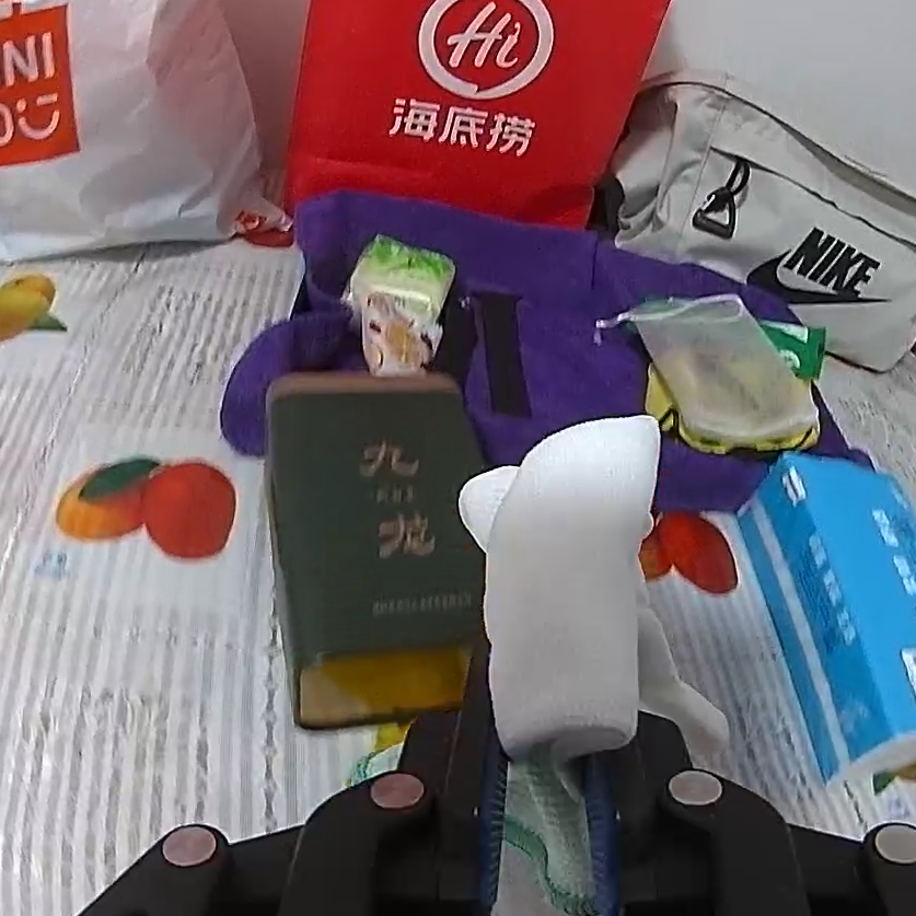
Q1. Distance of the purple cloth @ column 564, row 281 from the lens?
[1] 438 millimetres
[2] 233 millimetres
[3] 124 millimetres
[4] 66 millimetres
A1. [1] 438 millimetres

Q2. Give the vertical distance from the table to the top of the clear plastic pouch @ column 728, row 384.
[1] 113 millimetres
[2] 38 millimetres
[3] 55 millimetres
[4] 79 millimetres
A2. [3] 55 millimetres

